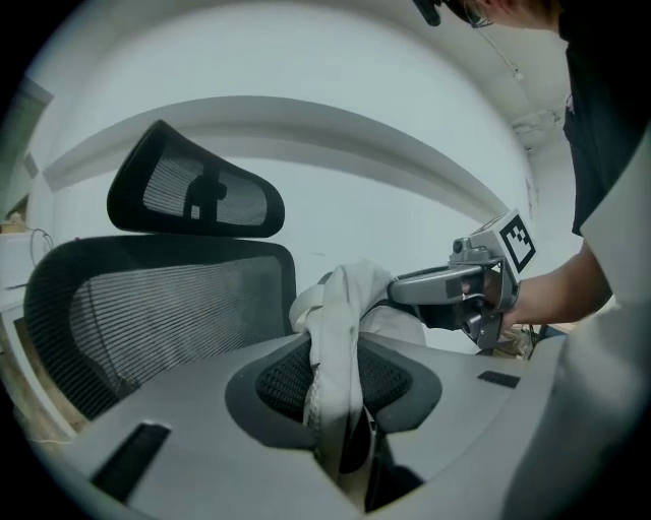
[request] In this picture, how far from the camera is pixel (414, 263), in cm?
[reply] It's roughly 67.6 centimetres from the lens.
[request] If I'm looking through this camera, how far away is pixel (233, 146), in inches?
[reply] It's 18.6 inches away.
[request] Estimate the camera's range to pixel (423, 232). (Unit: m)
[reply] Estimated at 0.682 metres.
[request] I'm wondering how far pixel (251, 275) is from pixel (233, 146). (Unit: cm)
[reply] About 54.1 centimetres apart.
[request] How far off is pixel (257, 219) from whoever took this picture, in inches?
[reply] It's 13.4 inches away.
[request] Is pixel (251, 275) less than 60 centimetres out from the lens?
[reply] yes
